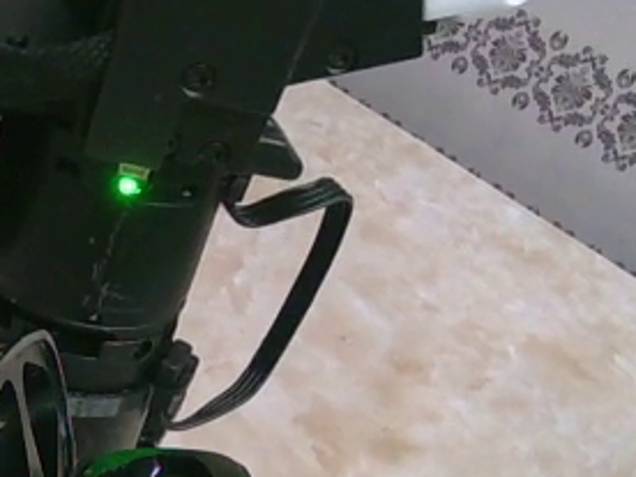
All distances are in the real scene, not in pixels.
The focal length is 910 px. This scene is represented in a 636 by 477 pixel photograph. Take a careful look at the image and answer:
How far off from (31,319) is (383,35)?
0.10m

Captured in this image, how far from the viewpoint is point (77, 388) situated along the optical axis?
0.22 m

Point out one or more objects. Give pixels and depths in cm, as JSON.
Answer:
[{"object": "small green lamp", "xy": [120, 183], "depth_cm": 19.4}]

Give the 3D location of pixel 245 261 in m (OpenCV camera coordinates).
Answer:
(-0.044, 0.014, 0.541)

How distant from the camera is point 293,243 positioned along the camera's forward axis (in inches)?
22.76

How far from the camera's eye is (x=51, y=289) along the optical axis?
206 mm

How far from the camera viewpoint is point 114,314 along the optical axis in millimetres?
212

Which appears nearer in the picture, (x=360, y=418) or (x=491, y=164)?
(x=360, y=418)

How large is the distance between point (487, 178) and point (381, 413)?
40.5 centimetres

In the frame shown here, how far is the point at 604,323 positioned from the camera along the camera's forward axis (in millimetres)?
655

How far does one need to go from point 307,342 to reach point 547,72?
0.39 meters

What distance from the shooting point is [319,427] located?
45.4 centimetres

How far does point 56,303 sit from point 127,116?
6.0cm

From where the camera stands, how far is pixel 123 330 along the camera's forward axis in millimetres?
216

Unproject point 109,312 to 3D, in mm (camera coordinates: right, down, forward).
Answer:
(-49, 17, 211)

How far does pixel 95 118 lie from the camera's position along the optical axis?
0.17m

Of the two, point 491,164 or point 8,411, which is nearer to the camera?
point 8,411

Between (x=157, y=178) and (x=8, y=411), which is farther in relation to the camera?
(x=157, y=178)
